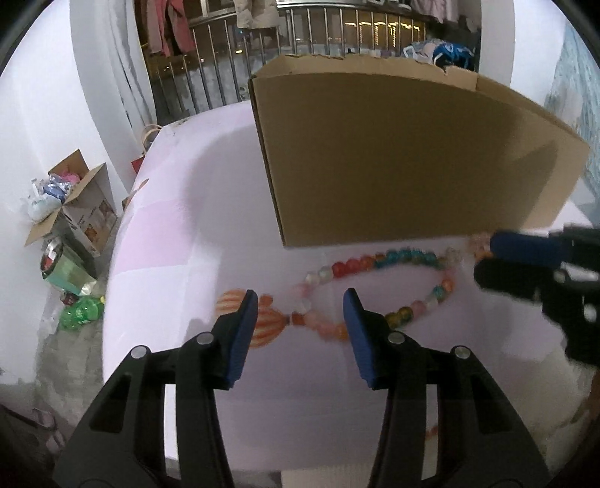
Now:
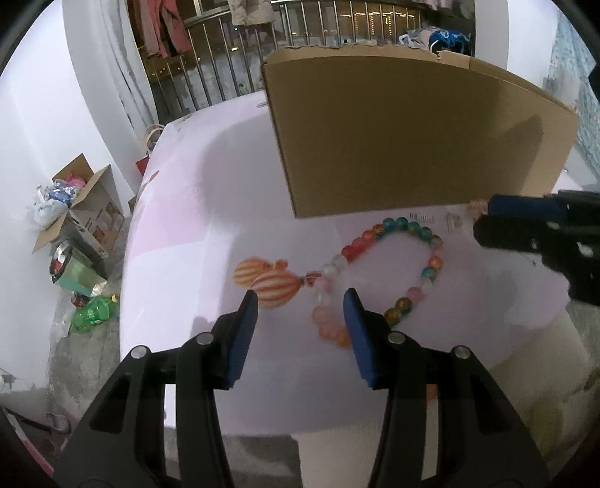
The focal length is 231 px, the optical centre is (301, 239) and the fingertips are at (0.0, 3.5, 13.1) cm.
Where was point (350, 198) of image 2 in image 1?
[342, 228]
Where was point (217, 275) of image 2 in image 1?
[200, 303]
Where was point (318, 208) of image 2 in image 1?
[308, 238]
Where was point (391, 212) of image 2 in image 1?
[386, 244]
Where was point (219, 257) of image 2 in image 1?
[203, 283]
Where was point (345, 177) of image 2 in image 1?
[339, 207]
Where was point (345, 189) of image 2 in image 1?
[337, 217]
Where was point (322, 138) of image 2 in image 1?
[316, 164]
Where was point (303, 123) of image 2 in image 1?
[295, 147]
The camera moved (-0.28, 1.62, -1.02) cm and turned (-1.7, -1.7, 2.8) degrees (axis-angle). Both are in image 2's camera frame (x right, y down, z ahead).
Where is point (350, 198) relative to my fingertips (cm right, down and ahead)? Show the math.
Same point in image 1: (342, 228)
Lens distortion: small
Corrected for the turn = (342, 228) rotated by (1.7, 1.7, -2.8) degrees = (348, 219)
Shift in y = 219 - 198 = 21 px
Pixels from centre = 219 - 239 = -20 px
Depth = (focal length · move down - pixels from centre · move ahead) / shift = (231 · 1.62 - (-20) · (-1.02)) / 21 = (374.22 - 20.4) / 21 = 353.82 / 21 = 16.8 cm
Right of the camera = (x - centre x) · depth / focal length = (350 - 301) · 16.8 / 231 = 3.6 cm
Down from the camera = (y - centre y) · depth / focal length = (198 - 239) · 16.8 / 231 = -3.0 cm
Offset = (right, down, depth) - fingertips = (3.6, -3.0, 16.8) - (0.0, 3.5, 13.1) = (3.6, -6.5, 3.7) cm
Would closing now pinch that exact spot? no
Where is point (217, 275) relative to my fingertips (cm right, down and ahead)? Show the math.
Same point in image 1: (200, 303)
Lens distortion: too large to triangulate
Depth by eye ≈ 15.3 cm
Right of the camera ≈ -5.8 cm
Down from the camera ≈ 2.6 cm
Offset = (right, down, depth) - fingertips = (-5.8, 2.6, 15.3) - (0.0, 3.5, 13.1) = (-5.8, -0.9, 2.2) cm
Would closing now pinch that exact spot? no
